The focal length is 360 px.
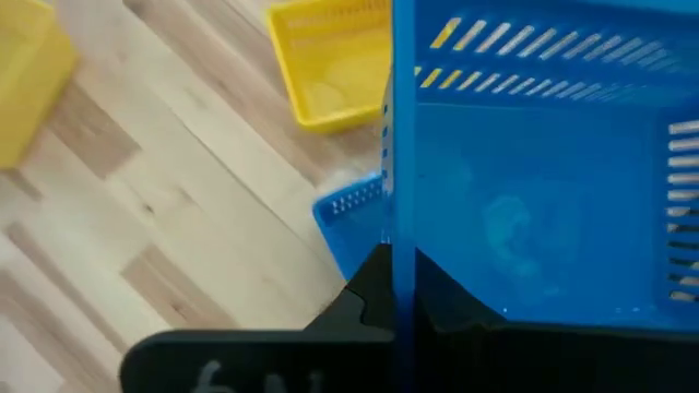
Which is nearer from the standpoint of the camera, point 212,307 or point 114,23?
point 212,307

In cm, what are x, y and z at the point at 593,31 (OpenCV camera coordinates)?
(8.9, -6.1, 12.8)

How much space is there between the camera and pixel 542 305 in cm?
17.9

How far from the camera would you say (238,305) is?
0.321 meters

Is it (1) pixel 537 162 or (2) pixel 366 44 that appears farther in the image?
(2) pixel 366 44

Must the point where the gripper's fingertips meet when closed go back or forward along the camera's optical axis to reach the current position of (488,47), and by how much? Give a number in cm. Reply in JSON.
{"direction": "forward", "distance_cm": 2.6}

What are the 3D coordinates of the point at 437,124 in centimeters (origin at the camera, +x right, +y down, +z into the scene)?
(4.3, -3.6, 17.2)

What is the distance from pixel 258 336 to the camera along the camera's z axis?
0.116 feet

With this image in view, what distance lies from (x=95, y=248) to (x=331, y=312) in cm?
34.3

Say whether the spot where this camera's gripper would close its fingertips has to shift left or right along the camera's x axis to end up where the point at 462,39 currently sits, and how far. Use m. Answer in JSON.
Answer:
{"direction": "right", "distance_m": 0.032}

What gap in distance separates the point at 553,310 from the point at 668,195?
9.1 centimetres

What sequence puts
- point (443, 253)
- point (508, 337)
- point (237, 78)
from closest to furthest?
point (508, 337)
point (443, 253)
point (237, 78)

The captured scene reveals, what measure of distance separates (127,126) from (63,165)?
0.067m

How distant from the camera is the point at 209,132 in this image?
0.348 m

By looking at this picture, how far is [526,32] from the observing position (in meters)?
0.128

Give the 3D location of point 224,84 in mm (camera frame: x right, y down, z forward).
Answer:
(-126, -116, 358)

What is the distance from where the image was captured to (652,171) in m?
0.189

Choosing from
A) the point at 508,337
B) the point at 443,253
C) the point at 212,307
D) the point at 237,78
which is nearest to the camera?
the point at 508,337

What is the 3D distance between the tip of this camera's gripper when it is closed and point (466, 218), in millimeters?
80

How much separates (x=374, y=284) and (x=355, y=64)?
1.102 feet

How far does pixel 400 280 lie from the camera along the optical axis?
75mm

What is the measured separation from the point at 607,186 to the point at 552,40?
0.315 ft

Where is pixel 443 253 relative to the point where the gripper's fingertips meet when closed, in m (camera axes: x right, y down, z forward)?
(0.035, 0.008, 0.062)

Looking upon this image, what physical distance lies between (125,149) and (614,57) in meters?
0.378

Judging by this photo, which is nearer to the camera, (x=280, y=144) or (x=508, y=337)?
(x=508, y=337)

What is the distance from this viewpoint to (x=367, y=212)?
0.342 m

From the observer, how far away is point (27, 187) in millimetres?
324
